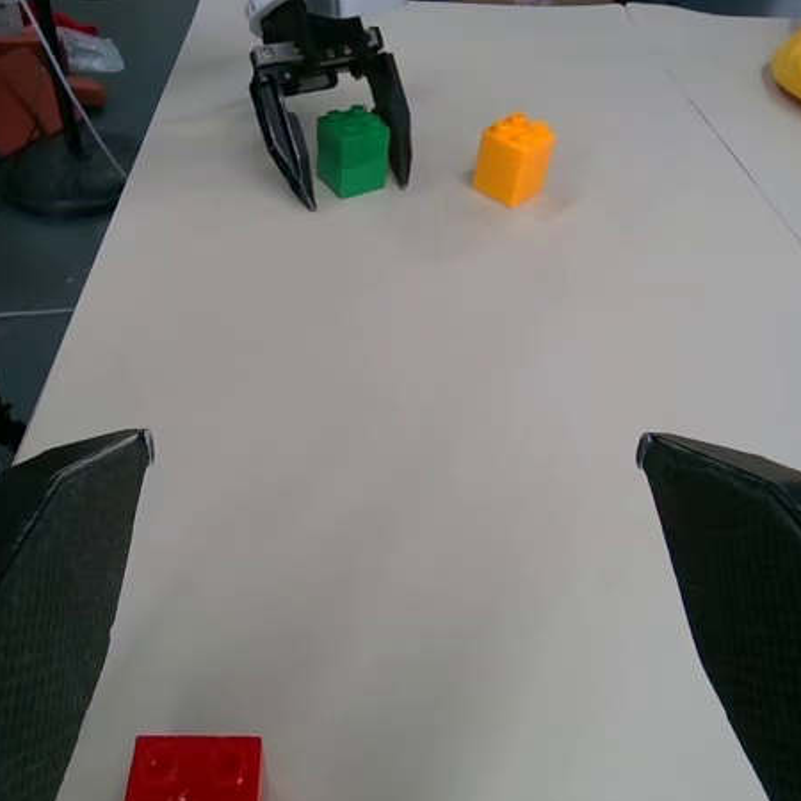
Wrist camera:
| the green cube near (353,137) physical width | 4 cm. |
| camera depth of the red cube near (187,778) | 16 cm. |
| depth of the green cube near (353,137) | 38 cm. |
